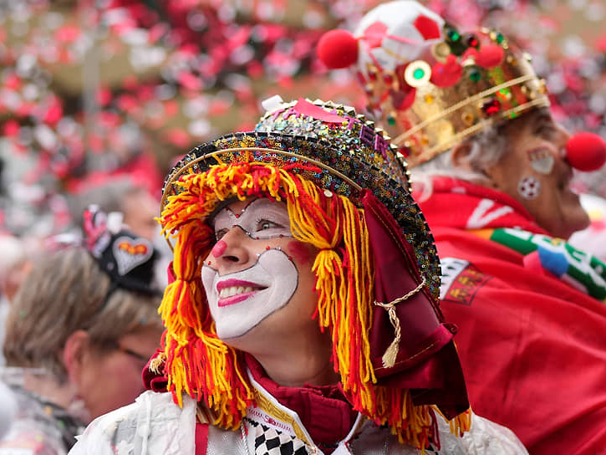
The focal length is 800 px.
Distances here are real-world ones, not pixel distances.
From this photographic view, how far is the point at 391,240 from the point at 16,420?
141cm

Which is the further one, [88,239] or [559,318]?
[88,239]

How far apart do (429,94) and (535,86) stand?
15.7 inches

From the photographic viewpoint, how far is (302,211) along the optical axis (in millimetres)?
1861

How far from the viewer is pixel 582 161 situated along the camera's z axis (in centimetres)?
285

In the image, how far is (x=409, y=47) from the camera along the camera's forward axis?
288 centimetres

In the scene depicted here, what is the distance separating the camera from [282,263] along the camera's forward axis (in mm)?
1873

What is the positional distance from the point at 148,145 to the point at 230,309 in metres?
9.01

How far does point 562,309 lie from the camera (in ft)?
8.01

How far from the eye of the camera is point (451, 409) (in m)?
1.91

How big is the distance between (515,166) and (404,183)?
3.00 feet

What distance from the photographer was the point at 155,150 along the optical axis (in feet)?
34.8

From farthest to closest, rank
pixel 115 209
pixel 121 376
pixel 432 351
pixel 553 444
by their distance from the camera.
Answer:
pixel 115 209
pixel 121 376
pixel 553 444
pixel 432 351

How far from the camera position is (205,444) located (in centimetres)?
183

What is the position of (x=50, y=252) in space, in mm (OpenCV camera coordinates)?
(-974, 95, 3099)

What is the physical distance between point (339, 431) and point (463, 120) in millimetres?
1413

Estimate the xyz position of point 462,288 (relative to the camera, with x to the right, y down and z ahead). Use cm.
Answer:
(49, 19, 247)

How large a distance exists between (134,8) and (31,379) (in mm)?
7935

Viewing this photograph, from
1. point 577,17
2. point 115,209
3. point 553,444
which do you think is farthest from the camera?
point 577,17

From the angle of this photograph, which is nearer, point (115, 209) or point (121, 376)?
point (121, 376)

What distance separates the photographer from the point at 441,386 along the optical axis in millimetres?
1838

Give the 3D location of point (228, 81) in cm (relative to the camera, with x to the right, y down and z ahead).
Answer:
(-94, -184, 1009)

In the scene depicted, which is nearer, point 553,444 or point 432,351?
point 432,351
